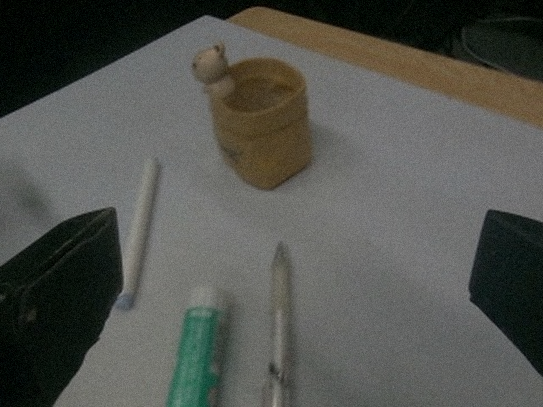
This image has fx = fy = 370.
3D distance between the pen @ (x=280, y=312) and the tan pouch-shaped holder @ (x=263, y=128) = 12.3 centimeters
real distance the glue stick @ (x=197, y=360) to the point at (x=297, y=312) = 6.8 centimeters
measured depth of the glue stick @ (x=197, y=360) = 19.4 centimeters
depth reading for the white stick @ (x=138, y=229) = 28.0 centimeters
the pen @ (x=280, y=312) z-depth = 22.9 centimeters
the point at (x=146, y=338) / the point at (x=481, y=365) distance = 19.3 centimeters
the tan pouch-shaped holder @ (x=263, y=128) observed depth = 25.4 centimeters
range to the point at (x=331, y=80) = 39.7 centimeters
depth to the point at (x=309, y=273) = 24.7 centimeters
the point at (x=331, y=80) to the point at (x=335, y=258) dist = 22.4 centimeters
